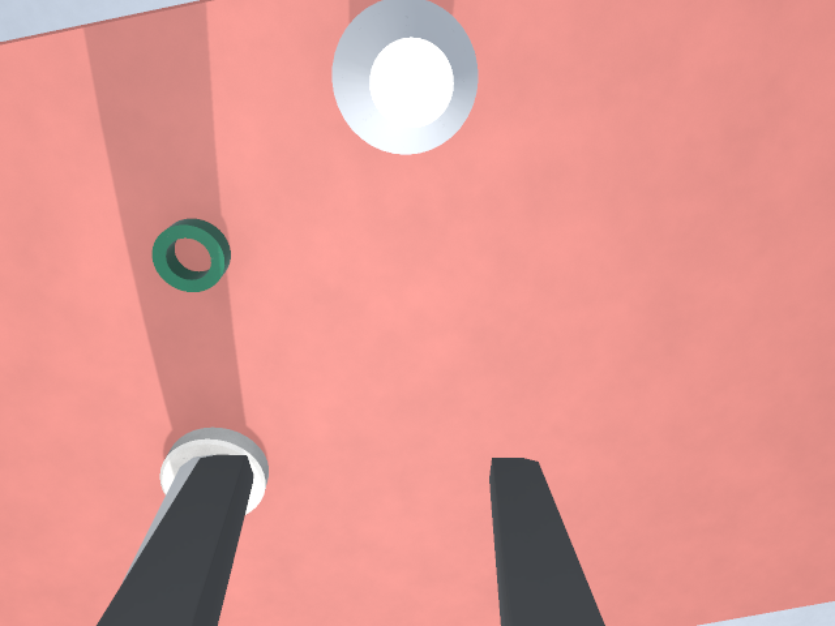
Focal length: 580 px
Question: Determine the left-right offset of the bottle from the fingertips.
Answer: right 0.1 centimetres

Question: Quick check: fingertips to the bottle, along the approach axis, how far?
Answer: 15.2 centimetres

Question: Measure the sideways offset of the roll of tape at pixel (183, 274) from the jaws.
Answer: left 17.3 centimetres

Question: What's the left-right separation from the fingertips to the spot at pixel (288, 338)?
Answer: left 10.2 centimetres

